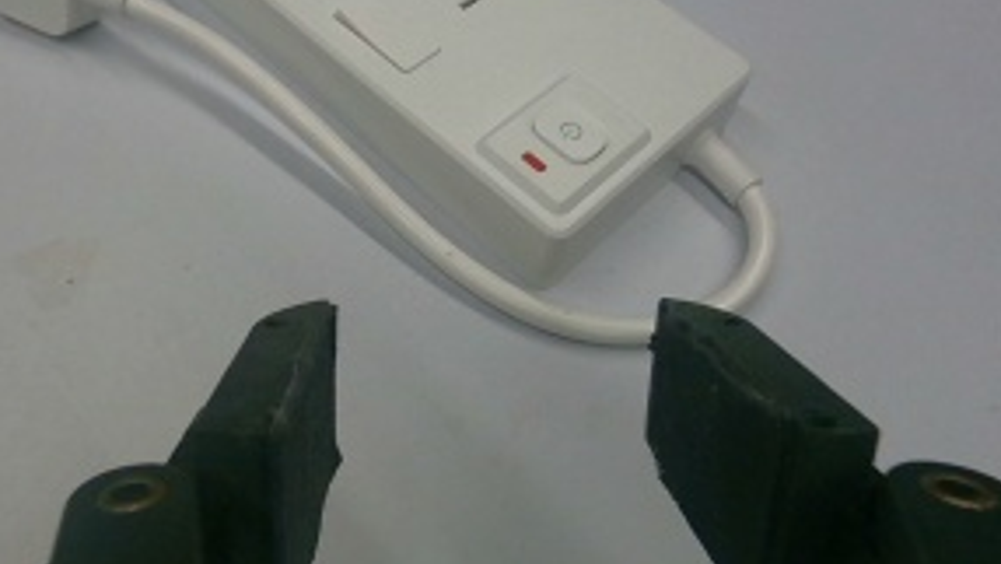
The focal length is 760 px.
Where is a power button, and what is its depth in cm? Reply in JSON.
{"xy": [572, 131], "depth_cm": 19.2}
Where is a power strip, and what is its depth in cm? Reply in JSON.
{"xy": [516, 78], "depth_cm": 20.3}
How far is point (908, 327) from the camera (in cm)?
20.3
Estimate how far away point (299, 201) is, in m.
0.211
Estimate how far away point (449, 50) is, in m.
0.206
